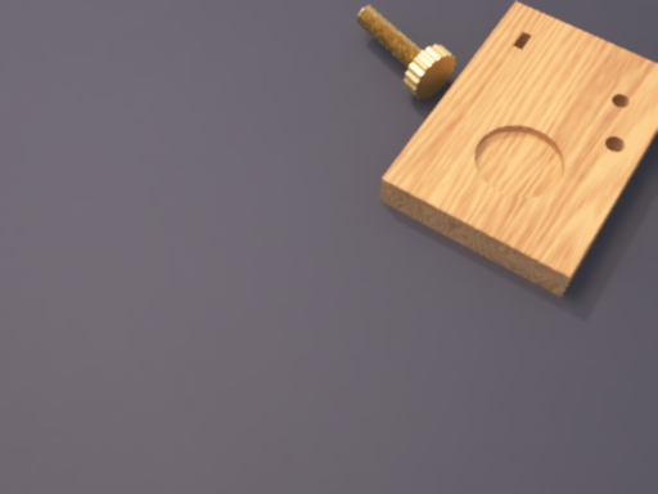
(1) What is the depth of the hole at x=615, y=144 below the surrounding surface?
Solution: 10 mm
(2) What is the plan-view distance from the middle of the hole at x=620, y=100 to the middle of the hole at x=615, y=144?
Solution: 29 mm
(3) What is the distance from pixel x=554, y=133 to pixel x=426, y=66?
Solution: 73 mm
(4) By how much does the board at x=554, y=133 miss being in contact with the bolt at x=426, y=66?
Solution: 7 mm
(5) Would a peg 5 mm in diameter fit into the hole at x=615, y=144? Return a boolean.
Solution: true
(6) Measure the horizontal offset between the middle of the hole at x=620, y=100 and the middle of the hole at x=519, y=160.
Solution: 67 mm
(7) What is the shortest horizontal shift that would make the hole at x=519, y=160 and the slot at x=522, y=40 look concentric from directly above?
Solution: 80 mm
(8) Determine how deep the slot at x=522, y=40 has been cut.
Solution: 8 mm
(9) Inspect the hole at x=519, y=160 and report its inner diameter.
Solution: 44 mm
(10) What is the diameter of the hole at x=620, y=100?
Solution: 9 mm
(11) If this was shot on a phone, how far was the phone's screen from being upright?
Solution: 59°
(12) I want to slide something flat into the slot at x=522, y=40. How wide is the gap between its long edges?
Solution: 6 mm
